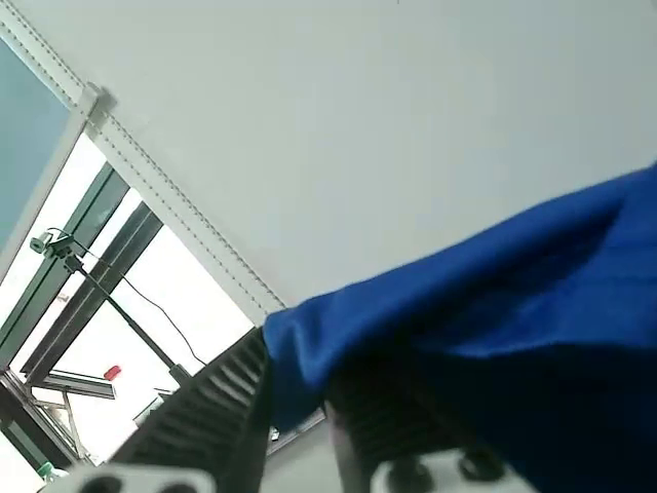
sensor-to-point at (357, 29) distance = 52.1 centimetres.
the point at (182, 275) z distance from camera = 114.9 centimetres.
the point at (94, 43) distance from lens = 67.5 centimetres.
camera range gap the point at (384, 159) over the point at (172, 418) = 44.7 centimetres.
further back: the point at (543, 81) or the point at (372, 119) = The point at (372, 119).
